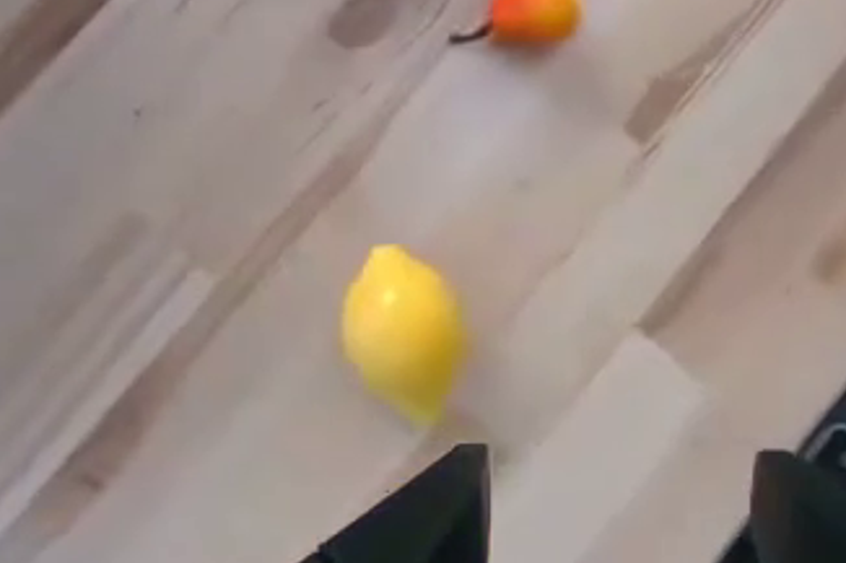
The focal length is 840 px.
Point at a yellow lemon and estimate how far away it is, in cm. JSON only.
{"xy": [406, 325], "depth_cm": 27.9}
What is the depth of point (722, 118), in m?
0.347
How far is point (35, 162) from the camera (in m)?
0.280
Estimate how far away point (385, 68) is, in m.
0.309
